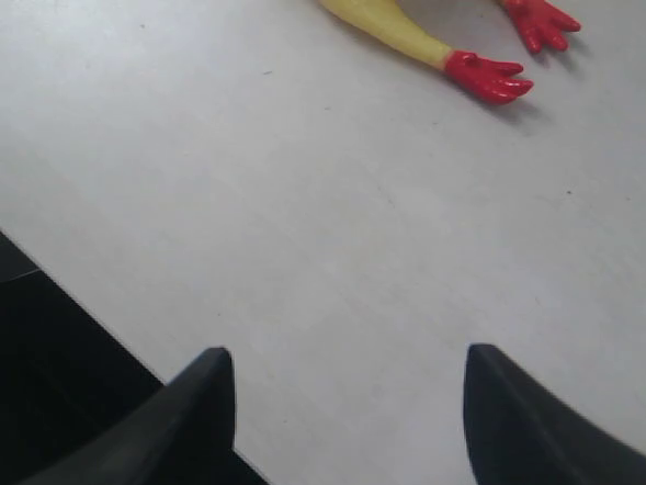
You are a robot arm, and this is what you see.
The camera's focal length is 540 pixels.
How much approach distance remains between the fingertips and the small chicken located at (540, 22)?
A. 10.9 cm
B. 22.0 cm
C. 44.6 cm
B
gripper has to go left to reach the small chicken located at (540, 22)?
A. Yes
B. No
B
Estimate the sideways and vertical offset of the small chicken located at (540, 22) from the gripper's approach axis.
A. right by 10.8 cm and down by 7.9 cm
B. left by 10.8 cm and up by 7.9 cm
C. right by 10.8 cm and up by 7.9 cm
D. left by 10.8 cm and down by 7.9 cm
C
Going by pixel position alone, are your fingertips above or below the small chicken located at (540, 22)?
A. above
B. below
B
